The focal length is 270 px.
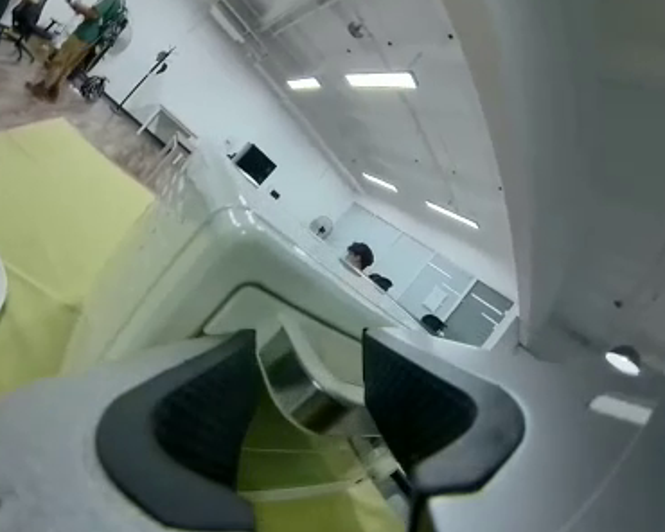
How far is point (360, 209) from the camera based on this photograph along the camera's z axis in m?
5.88

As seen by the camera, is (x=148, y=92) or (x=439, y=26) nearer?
(x=439, y=26)

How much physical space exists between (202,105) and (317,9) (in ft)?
9.62

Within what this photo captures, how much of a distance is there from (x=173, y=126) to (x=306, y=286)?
5.75 m

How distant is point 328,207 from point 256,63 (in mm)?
3453

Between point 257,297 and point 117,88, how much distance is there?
590.1 centimetres

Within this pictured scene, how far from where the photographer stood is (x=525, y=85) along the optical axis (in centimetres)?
105.6

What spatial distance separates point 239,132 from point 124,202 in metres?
5.21

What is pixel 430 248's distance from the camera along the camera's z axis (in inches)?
226.12

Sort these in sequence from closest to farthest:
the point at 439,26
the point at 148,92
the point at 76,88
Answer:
the point at 439,26, the point at 76,88, the point at 148,92

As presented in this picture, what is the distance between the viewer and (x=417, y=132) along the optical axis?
387.9 centimetres

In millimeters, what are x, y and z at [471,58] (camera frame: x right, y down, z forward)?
(732, -997, 1020)

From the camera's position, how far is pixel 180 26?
3.30 meters

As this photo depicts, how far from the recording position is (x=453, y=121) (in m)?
3.17

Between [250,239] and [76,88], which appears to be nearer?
[250,239]

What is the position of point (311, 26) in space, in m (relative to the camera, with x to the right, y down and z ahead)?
(-0.286, -3.706, 3.153)

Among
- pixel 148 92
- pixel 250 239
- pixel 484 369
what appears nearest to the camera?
pixel 484 369

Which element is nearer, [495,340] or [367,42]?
[367,42]

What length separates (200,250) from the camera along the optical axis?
10.2 cm

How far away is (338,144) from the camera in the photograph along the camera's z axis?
17.981ft

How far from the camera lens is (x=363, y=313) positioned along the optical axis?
0.16 meters

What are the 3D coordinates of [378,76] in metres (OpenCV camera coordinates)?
(0.574, -2.178, 2.630)

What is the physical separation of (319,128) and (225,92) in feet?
7.05
